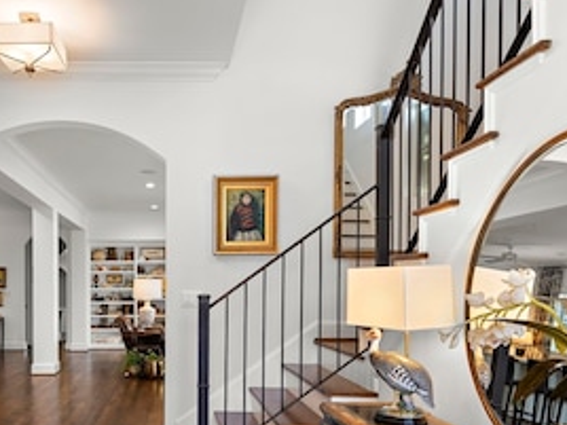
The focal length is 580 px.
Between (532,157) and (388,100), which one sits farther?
(388,100)

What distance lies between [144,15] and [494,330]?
2702mm

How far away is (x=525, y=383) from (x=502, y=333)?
181mm

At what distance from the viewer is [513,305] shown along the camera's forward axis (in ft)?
4.83

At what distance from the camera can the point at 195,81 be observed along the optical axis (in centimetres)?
430

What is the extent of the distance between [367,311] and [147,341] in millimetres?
6229

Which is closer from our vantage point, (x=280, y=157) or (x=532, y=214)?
(x=532, y=214)

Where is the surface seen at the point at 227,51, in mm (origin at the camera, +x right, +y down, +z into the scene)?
(-412, -1047, 4030)

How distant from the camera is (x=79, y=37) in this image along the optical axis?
3.62 meters

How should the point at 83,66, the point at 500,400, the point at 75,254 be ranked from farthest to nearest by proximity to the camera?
1. the point at 75,254
2. the point at 83,66
3. the point at 500,400

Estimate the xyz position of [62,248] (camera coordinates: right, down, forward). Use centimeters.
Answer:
(-453, 72, 1116)

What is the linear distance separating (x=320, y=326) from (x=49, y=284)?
211 inches

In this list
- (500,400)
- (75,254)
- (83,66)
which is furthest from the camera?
(75,254)

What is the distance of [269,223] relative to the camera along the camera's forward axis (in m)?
4.26

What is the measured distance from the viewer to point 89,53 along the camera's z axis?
388 centimetres

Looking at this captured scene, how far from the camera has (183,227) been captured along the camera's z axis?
416 cm

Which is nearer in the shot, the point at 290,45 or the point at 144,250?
the point at 290,45

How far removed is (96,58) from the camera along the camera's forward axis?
3.95 metres

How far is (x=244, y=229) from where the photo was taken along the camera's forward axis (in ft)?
13.9

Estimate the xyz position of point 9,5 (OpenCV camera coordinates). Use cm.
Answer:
(-152, -113, 315)

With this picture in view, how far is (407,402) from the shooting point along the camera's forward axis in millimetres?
2250

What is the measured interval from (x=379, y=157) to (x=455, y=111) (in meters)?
0.85

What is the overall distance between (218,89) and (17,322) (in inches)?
339
